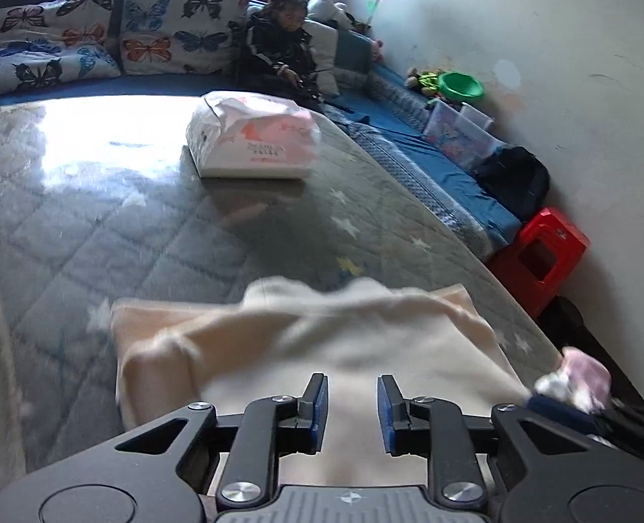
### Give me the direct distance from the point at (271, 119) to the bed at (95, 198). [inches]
Measured point to point, the point at (271, 119) and the bed at (95, 198) are 6.8 inches apart.

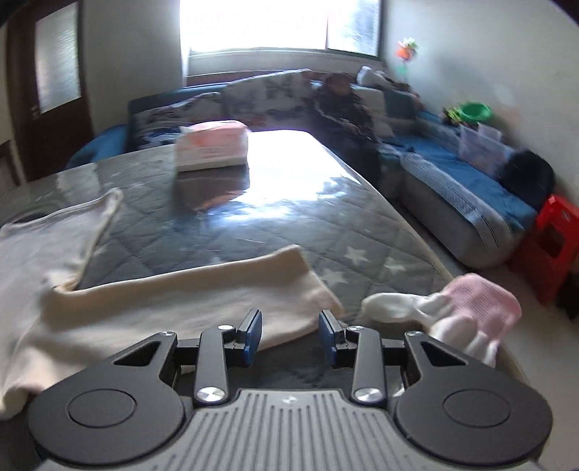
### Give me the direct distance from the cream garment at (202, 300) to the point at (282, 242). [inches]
Measured point to point, the cream garment at (202, 300) and the point at (282, 242) are 3.8 inches apart.

